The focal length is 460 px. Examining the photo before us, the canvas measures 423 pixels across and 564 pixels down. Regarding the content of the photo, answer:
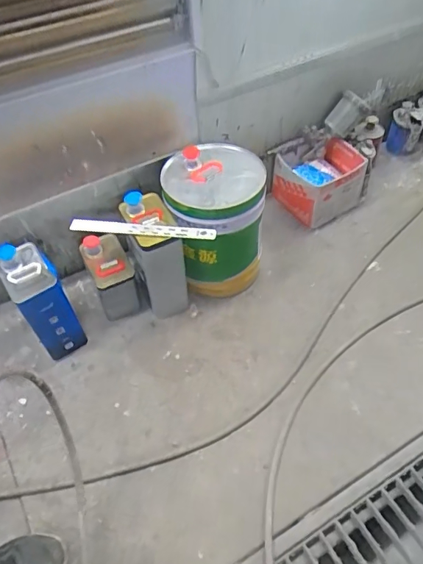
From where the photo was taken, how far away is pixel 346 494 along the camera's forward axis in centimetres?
101.2

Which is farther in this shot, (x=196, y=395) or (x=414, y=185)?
(x=414, y=185)

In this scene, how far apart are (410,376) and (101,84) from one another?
1098 mm

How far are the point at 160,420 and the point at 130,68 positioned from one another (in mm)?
883

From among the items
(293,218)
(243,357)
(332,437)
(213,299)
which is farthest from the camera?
(293,218)

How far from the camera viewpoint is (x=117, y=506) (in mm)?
1026

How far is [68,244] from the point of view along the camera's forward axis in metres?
1.380

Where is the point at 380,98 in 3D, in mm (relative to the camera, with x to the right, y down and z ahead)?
(600, -650, 1621)

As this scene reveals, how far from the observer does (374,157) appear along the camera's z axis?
62.62 inches

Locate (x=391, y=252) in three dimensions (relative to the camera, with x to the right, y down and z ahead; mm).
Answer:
(573, -94, 1462)

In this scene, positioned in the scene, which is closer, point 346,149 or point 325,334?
point 325,334

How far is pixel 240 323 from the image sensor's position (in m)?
1.306

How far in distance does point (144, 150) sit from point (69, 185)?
0.211m

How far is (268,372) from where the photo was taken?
47.60 inches

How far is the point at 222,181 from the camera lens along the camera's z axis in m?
1.158

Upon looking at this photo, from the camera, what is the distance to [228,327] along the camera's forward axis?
1.309 metres

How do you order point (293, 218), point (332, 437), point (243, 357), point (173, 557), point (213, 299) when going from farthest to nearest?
1. point (293, 218)
2. point (213, 299)
3. point (243, 357)
4. point (332, 437)
5. point (173, 557)

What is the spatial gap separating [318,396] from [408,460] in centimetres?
24.1

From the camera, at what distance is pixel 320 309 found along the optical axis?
1.330 meters

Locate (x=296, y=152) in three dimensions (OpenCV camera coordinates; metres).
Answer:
(0.283, -0.429, 1.522)

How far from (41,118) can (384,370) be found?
1.072 metres

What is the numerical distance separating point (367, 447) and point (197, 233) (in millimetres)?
636
